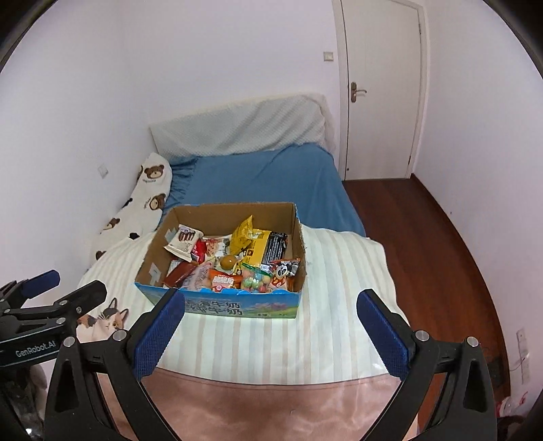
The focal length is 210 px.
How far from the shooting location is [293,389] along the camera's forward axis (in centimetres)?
30.5

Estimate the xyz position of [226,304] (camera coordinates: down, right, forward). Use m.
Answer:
(0.137, -0.078, 0.359)

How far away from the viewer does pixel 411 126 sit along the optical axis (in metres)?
1.518

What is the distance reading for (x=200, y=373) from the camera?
1.078 ft

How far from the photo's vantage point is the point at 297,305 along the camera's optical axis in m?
0.359

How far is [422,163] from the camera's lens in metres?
1.678

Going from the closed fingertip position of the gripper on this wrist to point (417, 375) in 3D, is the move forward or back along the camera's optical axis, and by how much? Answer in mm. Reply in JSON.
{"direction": "back", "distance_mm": 86}

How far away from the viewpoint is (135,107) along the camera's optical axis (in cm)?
125.5

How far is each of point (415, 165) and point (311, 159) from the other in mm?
1349

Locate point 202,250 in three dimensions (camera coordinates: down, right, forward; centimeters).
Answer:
(5.4, -16.7, 50.2)

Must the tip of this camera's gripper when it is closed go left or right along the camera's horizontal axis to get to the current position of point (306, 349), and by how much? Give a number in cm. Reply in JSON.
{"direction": "right", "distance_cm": 6.9}

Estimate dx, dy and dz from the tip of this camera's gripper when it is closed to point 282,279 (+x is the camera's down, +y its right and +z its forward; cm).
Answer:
(6.3, 2.3, 27.3)

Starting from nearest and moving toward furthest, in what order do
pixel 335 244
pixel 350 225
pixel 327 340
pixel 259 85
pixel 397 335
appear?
pixel 397 335, pixel 327 340, pixel 335 244, pixel 350 225, pixel 259 85

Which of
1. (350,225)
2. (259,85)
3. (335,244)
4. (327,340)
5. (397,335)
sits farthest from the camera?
(259,85)

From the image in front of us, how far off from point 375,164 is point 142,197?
208.3 cm

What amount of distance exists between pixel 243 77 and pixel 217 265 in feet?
4.861

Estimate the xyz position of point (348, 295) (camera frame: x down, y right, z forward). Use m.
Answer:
(0.145, 0.168, 0.416)

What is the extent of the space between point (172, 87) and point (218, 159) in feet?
2.501

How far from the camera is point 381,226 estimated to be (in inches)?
60.34

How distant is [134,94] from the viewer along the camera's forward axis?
120.4 centimetres

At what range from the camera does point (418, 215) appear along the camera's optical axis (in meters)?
1.551

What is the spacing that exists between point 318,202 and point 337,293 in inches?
29.09

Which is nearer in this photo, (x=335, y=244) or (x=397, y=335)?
(x=397, y=335)

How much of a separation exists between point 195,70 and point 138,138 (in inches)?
28.05

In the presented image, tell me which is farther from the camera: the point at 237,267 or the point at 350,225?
the point at 350,225

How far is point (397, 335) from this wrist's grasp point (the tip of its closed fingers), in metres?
0.081

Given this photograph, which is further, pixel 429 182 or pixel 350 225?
pixel 429 182
